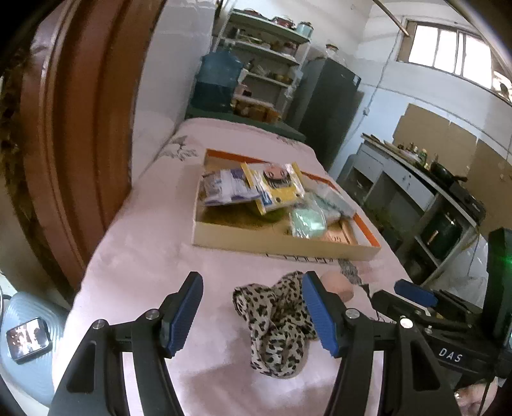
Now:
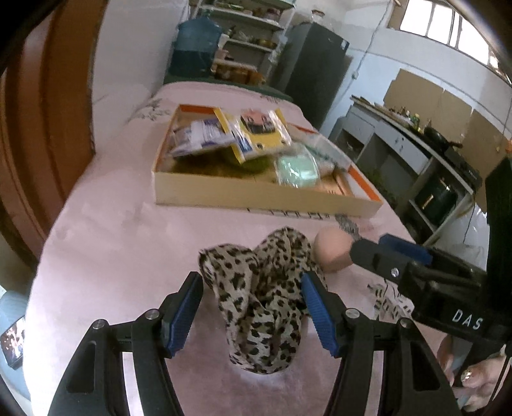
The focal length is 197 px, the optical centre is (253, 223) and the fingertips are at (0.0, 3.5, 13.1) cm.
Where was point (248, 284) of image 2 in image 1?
[269, 313]
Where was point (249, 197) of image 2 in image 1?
[268, 245]
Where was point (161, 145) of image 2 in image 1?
[197, 194]
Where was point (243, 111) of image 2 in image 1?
[265, 167]
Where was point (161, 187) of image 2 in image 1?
[199, 233]
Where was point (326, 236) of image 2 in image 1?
[329, 278]
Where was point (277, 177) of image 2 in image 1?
[291, 227]
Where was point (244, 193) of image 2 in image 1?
[264, 241]
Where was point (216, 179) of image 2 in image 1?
[244, 230]
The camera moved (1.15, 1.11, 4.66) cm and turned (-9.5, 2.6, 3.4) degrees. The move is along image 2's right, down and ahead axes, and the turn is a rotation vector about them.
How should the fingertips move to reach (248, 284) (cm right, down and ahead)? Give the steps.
Same point in image 1: (269, 313)
Lens distortion: too large to triangulate
Estimated depth ≈ 10.1 cm
Right of the camera = (x - centre x) * depth / focal length = (248 - 253) * 10.1 / 197 = -0.3 cm
Down from the camera = (y - centre y) * depth / focal length = (284 - 223) * 10.1 / 197 = 3.1 cm
Offset = (right, down, depth) - fingertips = (-0.3, 3.1, 10.1) - (0.0, 3.5, 13.1) = (-0.3, -0.4, -3.0) cm
Between the fingers? maybe
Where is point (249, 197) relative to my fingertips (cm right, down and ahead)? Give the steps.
Same point in image 1: (268, 245)
Lens distortion: small
With the camera's turn undone = (268, 245) rotated by (9.5, -2.6, -3.4) degrees = (259, 212)
Parallax in y = 212 - 197 = 15 px
Pixels from centre = 212 - 223 = -11 px
Depth = (focal length * move down - pixels from centre * move ahead) / parallax = (197 * 1.11 - (-11) * 4.66) / 15 = (218.67 - (-51.26)) / 15 = 269.93 / 15 = 18.0 cm
Right of the camera = (x - centre x) * depth / focal length = (249 - 253) * 18.0 / 197 = -0.4 cm
Down from the camera = (y - centre y) * depth / focal length = (197 - 223) * 18.0 / 197 = -2.4 cm
Offset = (right, down, depth) - fingertips = (-0.4, -2.4, 18.0) - (0.0, 3.5, 13.1) = (-0.4, -5.9, 4.9) cm
Between the fingers? no
